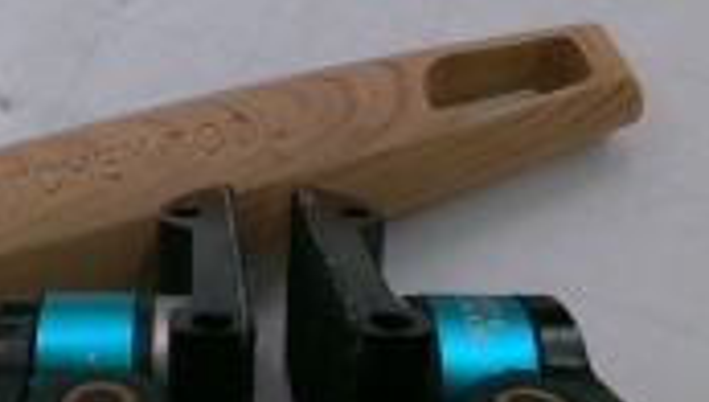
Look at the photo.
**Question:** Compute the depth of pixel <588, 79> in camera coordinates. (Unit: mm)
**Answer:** About 112 mm from the camera.

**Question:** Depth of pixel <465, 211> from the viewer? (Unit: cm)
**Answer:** The camera is 12.3 cm from pixel <465, 211>.

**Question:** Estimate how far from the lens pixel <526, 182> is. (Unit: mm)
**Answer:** Maybe 127 mm.

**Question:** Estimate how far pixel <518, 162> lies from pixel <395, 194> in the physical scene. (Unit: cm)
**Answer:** That's roughly 2.3 cm.

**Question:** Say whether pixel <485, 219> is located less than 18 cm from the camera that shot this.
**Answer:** yes

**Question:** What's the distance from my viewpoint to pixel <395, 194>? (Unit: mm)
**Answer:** 103 mm or so.

